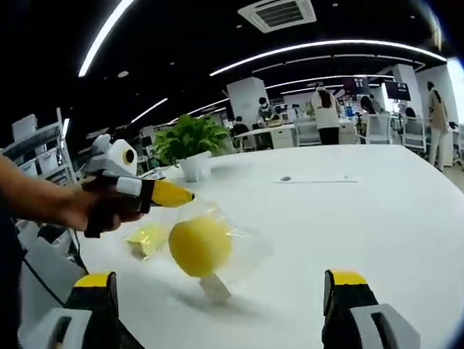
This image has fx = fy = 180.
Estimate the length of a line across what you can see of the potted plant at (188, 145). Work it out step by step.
Actual span ≈ 27.7 cm
Edge pixels: (175, 163), (210, 118)
Span in pixels = √((210 − 175)² + (163 − 118)²) = 57 px
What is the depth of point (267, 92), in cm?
549.7
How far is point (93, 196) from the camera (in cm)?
20.9
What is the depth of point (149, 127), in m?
5.291
